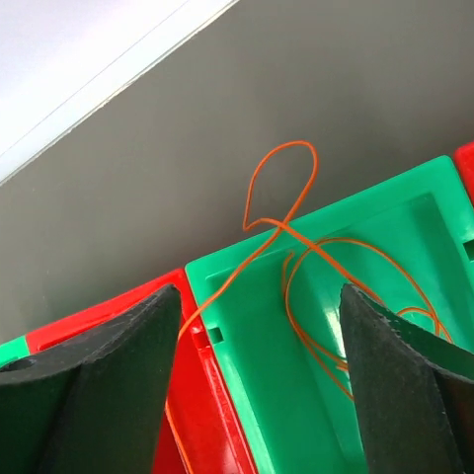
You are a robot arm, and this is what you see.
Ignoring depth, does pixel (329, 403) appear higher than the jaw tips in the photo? No
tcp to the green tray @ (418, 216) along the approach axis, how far About 64 millimetres
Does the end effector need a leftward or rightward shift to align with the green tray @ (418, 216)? Right
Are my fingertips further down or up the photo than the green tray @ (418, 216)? Down
